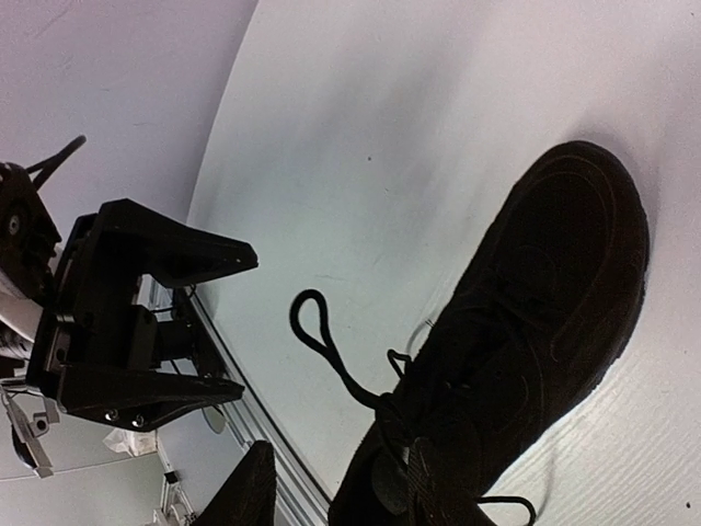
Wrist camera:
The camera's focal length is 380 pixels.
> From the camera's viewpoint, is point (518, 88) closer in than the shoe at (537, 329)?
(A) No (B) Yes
A
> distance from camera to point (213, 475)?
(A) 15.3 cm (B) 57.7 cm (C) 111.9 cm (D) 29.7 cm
B
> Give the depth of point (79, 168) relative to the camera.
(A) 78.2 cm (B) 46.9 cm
B
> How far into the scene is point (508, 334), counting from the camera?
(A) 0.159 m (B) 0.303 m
A
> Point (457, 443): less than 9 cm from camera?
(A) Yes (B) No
B
